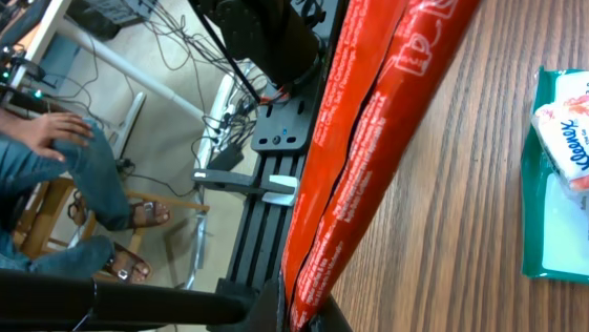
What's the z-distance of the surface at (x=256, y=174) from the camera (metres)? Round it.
0.34 metres

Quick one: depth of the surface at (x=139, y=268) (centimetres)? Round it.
130 centimetres

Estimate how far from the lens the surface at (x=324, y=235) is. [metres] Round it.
0.07 metres

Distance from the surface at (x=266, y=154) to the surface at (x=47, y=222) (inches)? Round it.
44 inches

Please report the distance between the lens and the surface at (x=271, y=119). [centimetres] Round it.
35 centimetres

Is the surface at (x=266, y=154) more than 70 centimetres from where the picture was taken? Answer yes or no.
no

